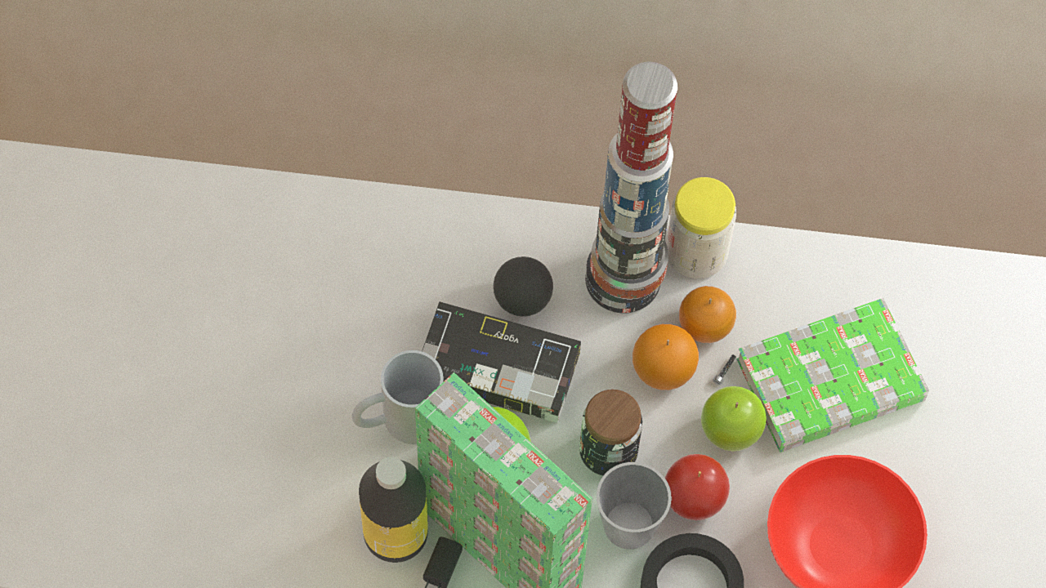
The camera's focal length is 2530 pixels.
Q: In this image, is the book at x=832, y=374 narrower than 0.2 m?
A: yes
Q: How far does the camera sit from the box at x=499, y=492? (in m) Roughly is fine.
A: 2.5 m
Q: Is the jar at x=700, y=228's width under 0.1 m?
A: yes
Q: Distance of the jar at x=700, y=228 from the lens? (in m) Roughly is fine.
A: 2.7 m
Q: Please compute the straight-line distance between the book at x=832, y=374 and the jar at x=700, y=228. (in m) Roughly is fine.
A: 0.2 m
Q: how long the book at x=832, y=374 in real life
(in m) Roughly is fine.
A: 0.2 m
